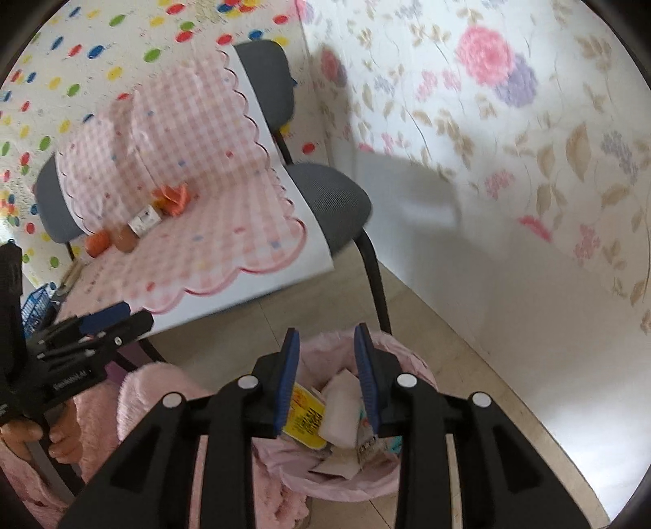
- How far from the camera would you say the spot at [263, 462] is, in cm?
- 25.8 cm
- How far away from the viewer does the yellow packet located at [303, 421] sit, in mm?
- 353 mm
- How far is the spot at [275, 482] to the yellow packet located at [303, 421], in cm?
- 12.1 cm
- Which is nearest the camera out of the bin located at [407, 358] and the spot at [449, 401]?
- The spot at [449, 401]
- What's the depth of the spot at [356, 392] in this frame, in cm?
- 44.3 cm
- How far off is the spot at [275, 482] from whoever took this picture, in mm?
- 244 mm
